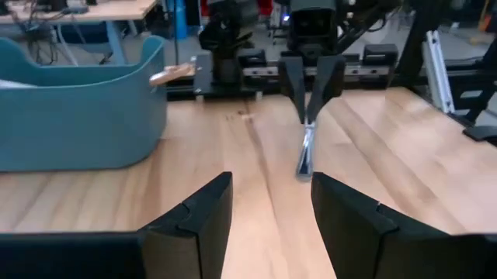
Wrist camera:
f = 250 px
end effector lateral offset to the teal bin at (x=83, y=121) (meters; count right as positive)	-0.180
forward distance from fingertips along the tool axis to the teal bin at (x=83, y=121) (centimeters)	14.8
